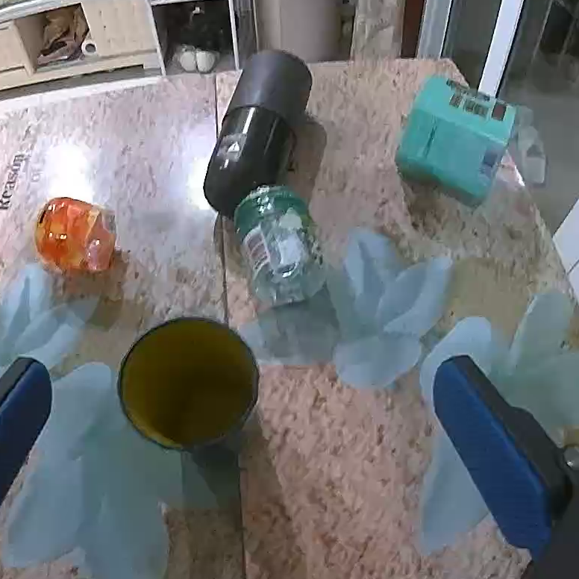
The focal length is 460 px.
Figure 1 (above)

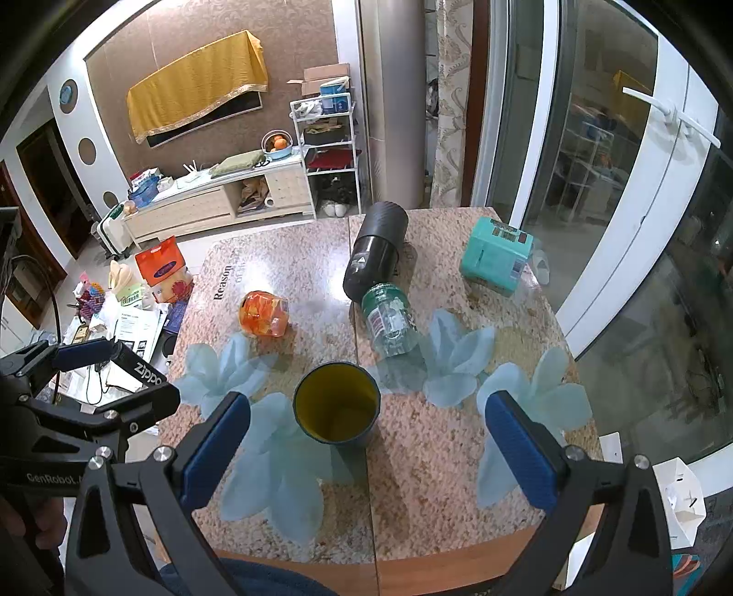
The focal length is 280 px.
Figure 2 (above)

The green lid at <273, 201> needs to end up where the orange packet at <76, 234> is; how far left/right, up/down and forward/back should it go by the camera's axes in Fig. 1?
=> Left: 161 mm, down: 26 mm, forward: 5 mm
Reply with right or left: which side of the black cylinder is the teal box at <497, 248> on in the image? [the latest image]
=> Right
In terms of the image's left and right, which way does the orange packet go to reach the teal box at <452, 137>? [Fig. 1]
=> Right
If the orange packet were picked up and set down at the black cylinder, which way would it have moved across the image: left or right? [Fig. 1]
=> Right
